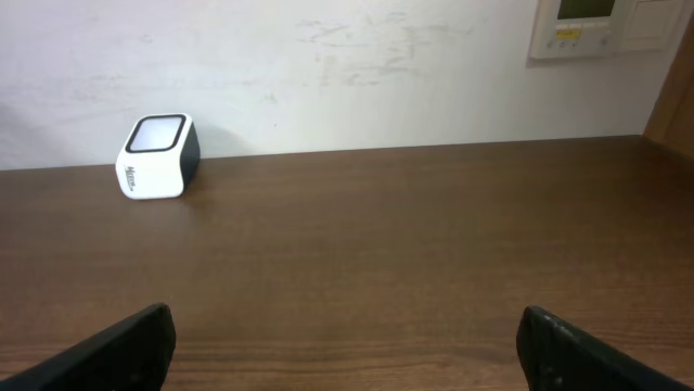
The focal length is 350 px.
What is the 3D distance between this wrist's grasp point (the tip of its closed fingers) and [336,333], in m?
0.21

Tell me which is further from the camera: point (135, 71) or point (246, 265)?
point (135, 71)

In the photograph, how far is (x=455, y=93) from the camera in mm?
598

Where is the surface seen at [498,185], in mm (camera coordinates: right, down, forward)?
(222, -13, 505)

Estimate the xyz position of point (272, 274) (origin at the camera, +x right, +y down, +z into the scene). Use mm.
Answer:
(-73, 82, 360)

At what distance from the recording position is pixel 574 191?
47.9 cm

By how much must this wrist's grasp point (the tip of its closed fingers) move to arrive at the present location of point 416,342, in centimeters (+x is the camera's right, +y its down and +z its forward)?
(5.9, 8.5, 18.9)

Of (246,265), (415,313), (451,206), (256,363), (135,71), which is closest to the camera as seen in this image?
(256,363)

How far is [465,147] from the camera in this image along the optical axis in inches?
24.76

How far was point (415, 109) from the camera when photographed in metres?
0.61

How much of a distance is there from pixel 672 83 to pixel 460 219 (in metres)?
0.50

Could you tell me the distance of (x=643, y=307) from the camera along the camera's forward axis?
30.4 centimetres

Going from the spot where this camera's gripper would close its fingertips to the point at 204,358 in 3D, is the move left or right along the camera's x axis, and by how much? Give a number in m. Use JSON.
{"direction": "left", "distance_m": 0.111}

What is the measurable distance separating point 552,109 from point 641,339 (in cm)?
45.3

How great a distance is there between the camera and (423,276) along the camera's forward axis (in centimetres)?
34.9

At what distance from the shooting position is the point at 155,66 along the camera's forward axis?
55.4 cm

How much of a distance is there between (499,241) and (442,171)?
0.597 ft

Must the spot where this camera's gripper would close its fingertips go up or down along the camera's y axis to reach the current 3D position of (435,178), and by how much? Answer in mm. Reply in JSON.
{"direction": "up", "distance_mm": 58}

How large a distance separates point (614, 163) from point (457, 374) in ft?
1.59

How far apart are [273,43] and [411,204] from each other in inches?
12.87

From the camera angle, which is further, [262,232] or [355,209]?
[355,209]

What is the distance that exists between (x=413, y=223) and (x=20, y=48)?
641 millimetres

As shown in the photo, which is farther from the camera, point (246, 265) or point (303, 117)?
point (303, 117)

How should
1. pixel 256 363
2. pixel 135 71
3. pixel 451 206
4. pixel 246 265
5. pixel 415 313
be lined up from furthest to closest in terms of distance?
1. pixel 135 71
2. pixel 451 206
3. pixel 246 265
4. pixel 415 313
5. pixel 256 363

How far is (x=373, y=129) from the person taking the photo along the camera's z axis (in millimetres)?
623

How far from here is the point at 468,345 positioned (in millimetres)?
279

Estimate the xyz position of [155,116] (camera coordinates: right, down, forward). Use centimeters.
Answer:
(-29.5, -12.1, 54.9)
